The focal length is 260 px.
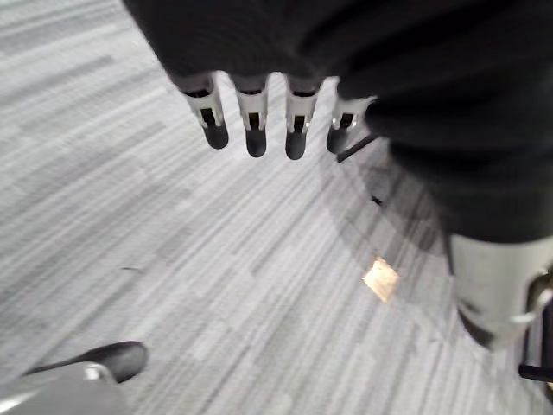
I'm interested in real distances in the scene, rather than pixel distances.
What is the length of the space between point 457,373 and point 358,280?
1.486ft

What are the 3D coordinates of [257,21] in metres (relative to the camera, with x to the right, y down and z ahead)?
(-0.006, -0.045, 0.061)

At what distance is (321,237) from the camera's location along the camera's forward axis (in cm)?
68.8

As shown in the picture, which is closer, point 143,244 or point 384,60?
point 384,60

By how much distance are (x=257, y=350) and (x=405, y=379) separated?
43.7 cm

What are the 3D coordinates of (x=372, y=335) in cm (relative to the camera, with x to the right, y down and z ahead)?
(22.9, 30.9, 67.3)

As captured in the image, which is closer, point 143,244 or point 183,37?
point 183,37

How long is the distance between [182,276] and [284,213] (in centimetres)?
27.7

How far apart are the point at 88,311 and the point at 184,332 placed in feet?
0.509

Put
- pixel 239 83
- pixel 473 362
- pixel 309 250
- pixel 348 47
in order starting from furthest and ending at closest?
pixel 473 362
pixel 309 250
pixel 239 83
pixel 348 47

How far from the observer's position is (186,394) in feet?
1.483

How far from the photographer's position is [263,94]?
12.9 cm

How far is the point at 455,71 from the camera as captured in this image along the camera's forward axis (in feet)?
0.173

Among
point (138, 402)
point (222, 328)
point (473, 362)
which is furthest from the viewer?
point (473, 362)

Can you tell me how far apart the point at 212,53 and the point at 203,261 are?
49.6cm

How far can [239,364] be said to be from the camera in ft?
1.656

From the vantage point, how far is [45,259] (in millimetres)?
411

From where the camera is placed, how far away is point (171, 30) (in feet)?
0.216

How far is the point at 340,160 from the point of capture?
0.783m

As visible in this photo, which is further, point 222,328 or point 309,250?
point 309,250

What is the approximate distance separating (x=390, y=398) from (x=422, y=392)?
124 mm

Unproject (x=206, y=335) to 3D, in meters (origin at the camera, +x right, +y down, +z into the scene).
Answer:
(-0.146, 0.224, 0.491)

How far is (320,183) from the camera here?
73.8cm
